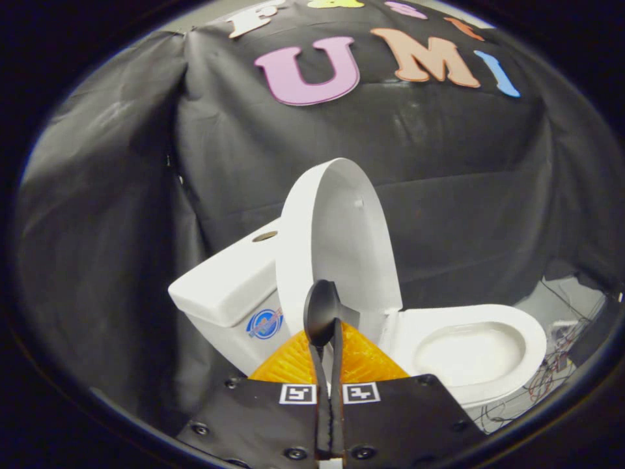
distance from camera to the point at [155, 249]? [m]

Roughly 0.417m from the viewpoint.

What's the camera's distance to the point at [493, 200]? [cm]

I'd say 54.2cm.

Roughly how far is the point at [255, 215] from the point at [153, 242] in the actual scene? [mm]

Roughly 314mm in a straight line.

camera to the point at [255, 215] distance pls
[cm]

Looks like 62.6cm.

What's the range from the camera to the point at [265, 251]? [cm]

I'd estimate 26.9cm.

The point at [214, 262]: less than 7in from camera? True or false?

False.

